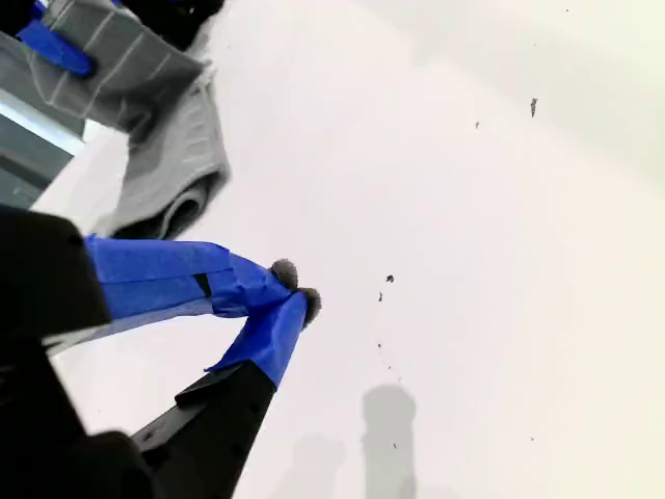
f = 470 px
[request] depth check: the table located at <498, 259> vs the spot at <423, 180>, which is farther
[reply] The spot at <423, 180>.
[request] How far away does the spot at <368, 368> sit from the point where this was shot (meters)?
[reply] 0.149 meters.
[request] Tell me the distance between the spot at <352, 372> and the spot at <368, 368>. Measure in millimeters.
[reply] 6 millimeters.
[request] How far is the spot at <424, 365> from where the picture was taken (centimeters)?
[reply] 13.6 centimeters.
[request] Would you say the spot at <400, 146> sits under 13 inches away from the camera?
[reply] Yep.
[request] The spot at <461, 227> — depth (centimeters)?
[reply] 14.8 centimeters.
